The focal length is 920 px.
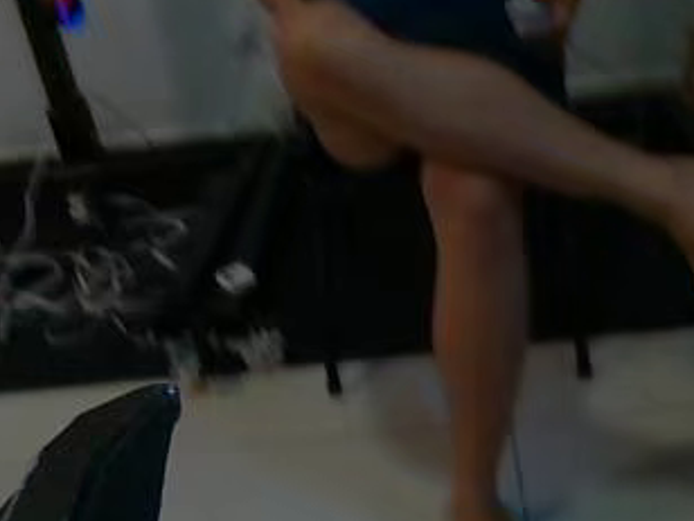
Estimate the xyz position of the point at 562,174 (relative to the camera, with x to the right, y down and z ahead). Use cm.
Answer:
(21.1, -8.4, 89.3)

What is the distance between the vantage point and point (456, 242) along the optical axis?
93.1 centimetres

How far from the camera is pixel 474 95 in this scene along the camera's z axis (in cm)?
88.2

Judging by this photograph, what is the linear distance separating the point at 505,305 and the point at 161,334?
614mm

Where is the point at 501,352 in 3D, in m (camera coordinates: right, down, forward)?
(0.160, 0.096, 0.945)

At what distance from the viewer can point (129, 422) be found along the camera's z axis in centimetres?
9.5

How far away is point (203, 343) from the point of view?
137.2 cm

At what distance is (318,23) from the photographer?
35.64 inches

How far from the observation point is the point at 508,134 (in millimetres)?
882

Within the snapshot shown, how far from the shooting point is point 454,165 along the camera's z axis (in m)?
0.914

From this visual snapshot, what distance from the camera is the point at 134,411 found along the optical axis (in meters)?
0.099

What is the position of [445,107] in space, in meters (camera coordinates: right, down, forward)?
(0.095, -0.148, 0.883)

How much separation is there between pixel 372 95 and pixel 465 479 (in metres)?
0.420

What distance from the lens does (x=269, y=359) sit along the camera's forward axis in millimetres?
1386
